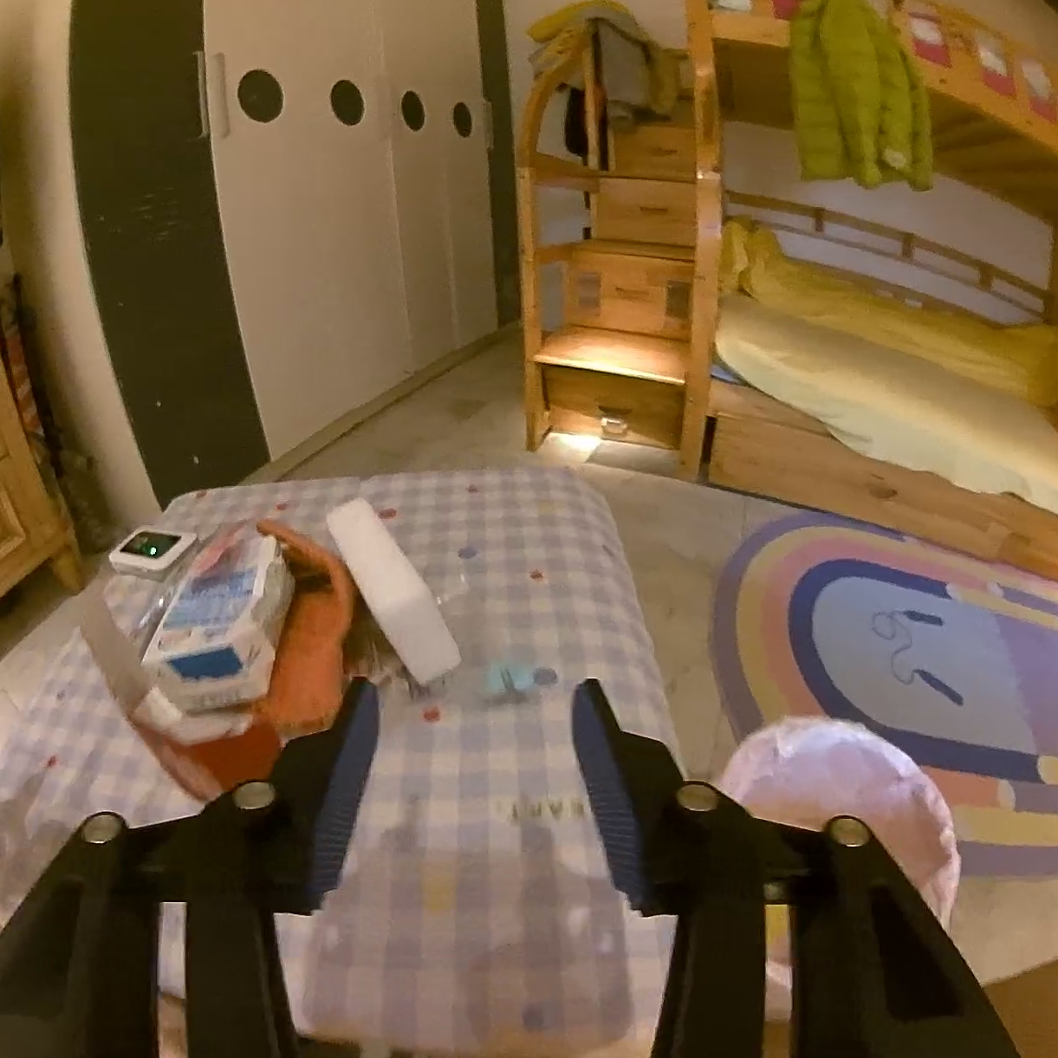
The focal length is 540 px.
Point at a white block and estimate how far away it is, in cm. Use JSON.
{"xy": [395, 598], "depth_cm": 25.6}
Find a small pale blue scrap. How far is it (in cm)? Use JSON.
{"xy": [512, 680], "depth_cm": 31.2}
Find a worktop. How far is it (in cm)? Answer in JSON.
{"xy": [512, 580], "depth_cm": 38.7}
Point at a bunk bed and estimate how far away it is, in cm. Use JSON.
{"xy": [902, 381], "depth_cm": 99.7}
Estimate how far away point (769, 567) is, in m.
1.022
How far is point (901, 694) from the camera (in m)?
0.713
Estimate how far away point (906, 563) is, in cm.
98.3
